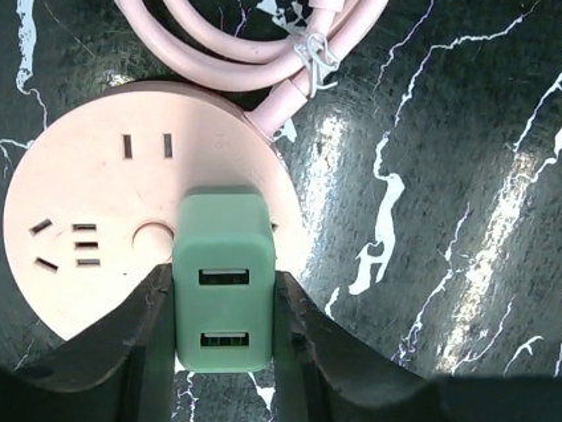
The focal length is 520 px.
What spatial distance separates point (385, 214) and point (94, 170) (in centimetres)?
11.1

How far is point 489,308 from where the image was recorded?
0.740ft

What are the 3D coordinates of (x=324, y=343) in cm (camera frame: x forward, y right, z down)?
(9.4, 0.8, 2.4)

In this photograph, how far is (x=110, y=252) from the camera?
0.168m

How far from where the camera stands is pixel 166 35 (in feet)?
0.546

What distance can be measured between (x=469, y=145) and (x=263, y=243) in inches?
4.36

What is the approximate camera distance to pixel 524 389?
35 millimetres

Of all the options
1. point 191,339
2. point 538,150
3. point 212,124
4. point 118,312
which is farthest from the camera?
point 538,150

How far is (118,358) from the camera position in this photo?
8.1cm

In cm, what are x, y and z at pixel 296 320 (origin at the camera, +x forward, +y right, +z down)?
(10.4, 0.3, 2.2)

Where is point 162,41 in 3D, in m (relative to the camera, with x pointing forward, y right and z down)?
(0.166, -0.039, -0.055)

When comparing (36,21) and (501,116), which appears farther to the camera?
(501,116)

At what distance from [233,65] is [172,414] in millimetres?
118

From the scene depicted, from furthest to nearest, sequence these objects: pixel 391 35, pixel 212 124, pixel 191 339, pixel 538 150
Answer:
pixel 538 150 > pixel 391 35 > pixel 212 124 > pixel 191 339

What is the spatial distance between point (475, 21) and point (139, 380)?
0.555 feet

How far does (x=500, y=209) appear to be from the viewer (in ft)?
0.693

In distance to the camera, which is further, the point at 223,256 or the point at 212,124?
the point at 212,124

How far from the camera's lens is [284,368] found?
0.264ft

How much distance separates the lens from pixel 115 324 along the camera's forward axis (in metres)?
0.099

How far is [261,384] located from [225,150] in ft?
0.382

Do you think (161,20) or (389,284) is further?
(389,284)

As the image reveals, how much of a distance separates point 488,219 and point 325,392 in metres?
0.163

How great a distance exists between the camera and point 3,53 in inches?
6.72
